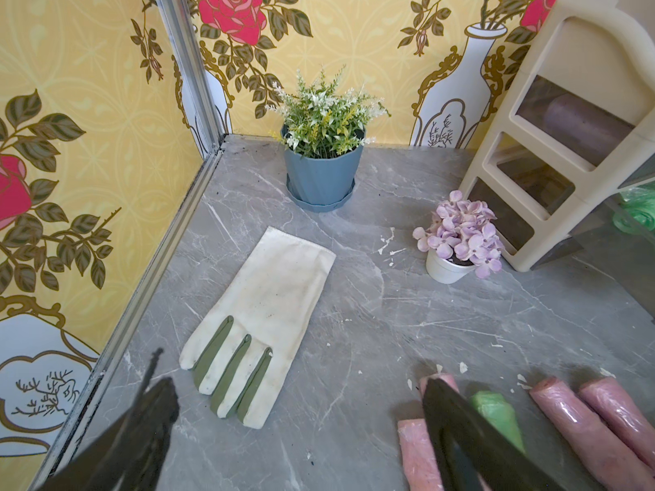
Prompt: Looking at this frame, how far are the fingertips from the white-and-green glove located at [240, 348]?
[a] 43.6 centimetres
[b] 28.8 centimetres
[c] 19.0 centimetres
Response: [b]

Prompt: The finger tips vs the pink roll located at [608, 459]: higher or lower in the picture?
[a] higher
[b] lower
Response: [a]

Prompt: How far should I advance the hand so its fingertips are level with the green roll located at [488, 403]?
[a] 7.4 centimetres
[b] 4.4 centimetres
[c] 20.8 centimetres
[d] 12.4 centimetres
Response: [d]

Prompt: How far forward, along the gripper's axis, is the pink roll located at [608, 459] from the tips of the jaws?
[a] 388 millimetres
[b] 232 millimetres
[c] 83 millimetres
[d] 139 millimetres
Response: [c]

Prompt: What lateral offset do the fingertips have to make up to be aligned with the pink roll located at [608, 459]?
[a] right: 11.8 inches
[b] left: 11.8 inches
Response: [a]

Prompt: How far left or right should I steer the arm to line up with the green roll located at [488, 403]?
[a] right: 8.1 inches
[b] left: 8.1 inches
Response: [a]

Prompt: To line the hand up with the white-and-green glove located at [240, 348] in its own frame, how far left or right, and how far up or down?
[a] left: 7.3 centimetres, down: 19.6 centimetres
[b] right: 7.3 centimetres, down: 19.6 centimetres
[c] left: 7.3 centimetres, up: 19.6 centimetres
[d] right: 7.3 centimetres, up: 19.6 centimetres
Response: [a]

